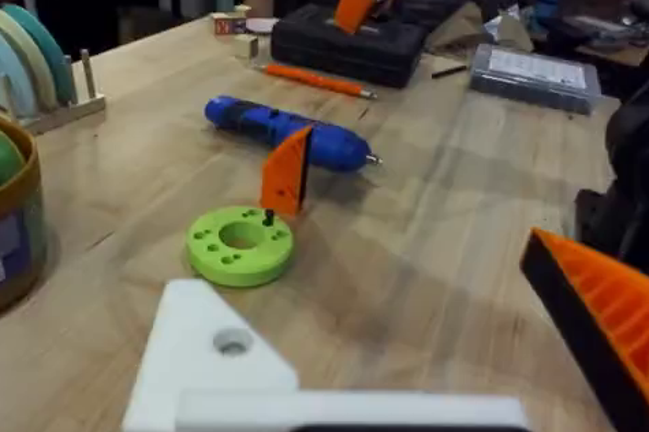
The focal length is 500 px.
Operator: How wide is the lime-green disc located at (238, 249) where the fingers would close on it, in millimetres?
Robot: 86 mm
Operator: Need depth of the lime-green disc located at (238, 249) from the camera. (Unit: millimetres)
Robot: 430 mm
